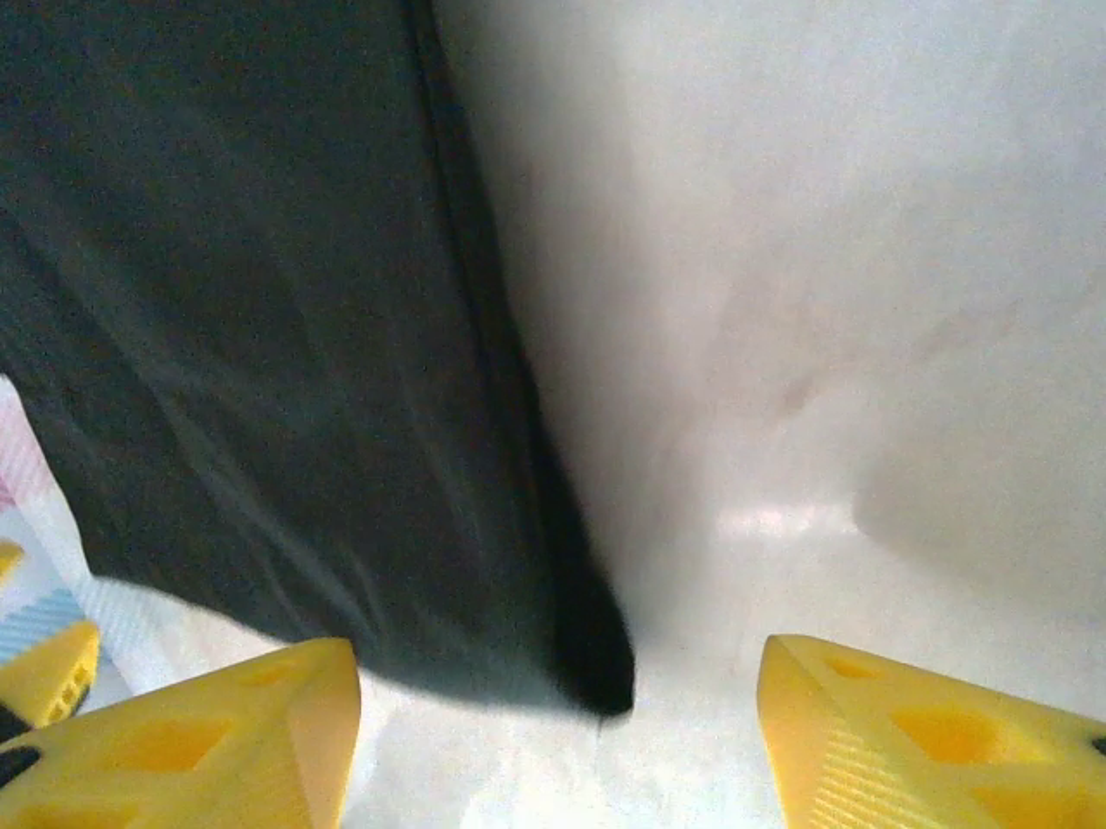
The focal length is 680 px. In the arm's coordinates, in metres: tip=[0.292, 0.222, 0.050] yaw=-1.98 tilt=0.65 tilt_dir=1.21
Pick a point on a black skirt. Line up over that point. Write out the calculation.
Black skirt: pixel (260, 346)
Where the gripper would land: (689, 528)
Error right in the image ≈ -0.111 m
Error up in the image ≈ 0.014 m
Image right, in the arm's axes = (cos(yaw), sin(yaw)) = (cos(-1.98), sin(-1.98)) = (-0.398, -0.917)
Image up, in the arm's axes = (-sin(yaw), cos(yaw)) = (0.917, -0.398)
Move = error right * image right + error up * image up = -0.111 * (-0.398, -0.917) + 0.014 * (0.917, -0.398) = (0.057, 0.096) m
Goal = tip + move = (0.292, 0.222) + (0.057, 0.096) = (0.349, 0.318) m
Distance to move = sqrt(0.057^2 + 0.096^2) = 0.112 m
Lined up before moving (within 0.02 m)? 0.112 >= 0.02, so no
